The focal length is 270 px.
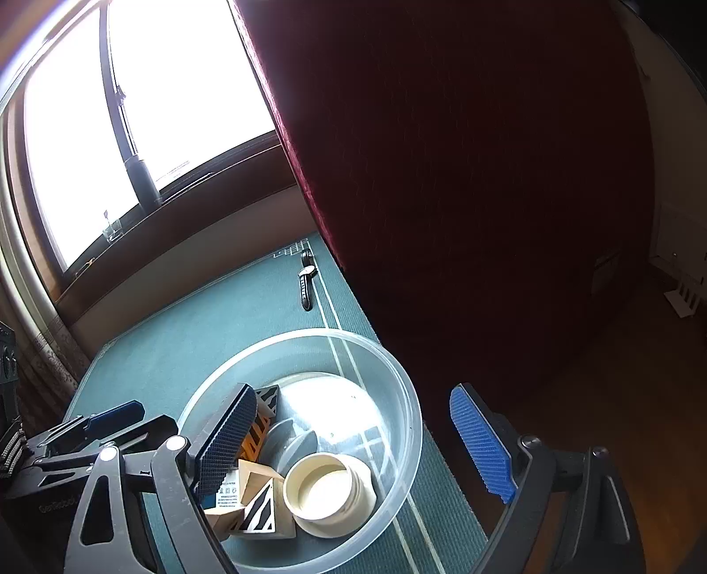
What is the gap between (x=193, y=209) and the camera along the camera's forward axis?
56.8 cm

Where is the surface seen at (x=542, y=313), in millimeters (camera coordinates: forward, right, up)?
(632, 524, -8)

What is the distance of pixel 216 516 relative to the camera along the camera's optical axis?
0.393 ft

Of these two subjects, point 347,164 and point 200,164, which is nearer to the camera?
point 347,164

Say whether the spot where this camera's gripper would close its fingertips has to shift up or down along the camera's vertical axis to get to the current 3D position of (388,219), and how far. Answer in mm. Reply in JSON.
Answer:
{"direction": "up", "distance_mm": 186}

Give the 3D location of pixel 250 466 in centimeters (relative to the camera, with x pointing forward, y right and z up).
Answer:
(16.4, -7.6, -11.4)

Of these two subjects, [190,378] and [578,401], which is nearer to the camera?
[190,378]

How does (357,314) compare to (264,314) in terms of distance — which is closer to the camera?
(357,314)

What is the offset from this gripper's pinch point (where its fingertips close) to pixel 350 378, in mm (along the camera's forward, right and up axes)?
(122, -5, -27)

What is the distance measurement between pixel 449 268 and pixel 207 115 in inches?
31.37

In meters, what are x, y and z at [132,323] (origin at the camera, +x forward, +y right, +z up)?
(0.647, -0.705, -0.041)

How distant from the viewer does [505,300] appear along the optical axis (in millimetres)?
569

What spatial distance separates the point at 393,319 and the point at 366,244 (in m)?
0.159

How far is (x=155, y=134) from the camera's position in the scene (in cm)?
53.1

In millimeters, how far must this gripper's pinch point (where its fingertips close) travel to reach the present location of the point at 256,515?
118

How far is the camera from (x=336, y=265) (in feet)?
1.474

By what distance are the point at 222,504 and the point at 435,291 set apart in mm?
480

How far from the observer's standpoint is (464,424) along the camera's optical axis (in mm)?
99

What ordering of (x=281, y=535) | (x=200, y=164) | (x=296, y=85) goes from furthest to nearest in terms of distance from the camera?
1. (x=200, y=164)
2. (x=296, y=85)
3. (x=281, y=535)

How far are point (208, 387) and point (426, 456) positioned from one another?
0.220m

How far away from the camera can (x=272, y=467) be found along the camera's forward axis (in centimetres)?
18.9

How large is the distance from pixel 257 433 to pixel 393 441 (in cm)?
11.1

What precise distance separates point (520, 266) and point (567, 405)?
54.4 centimetres

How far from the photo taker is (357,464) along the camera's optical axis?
167 millimetres

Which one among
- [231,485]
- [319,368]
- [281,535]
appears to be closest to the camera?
[281,535]

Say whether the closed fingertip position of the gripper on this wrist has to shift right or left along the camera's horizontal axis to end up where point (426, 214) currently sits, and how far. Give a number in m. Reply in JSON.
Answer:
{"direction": "right", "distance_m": 0.121}

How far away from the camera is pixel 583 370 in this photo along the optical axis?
72.4 centimetres
